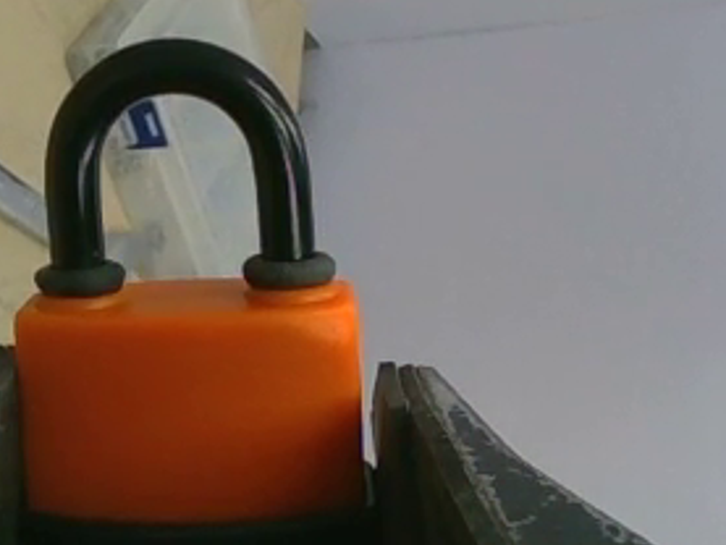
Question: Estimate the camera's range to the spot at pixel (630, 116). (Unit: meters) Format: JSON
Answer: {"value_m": 0.836}

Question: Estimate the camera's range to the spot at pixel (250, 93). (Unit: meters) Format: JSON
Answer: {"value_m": 0.131}

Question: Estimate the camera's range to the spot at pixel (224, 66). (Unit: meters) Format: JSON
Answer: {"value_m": 0.131}

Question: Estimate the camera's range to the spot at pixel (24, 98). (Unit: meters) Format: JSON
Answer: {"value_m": 0.506}

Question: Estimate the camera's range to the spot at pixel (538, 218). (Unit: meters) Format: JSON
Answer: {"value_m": 0.833}

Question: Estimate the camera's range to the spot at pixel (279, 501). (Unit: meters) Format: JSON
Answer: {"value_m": 0.128}

